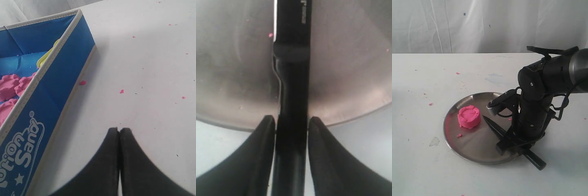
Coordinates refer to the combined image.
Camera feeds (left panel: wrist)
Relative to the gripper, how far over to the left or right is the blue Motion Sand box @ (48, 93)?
It's 10cm left.
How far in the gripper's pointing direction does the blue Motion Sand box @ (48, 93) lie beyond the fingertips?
Around 17cm to go.
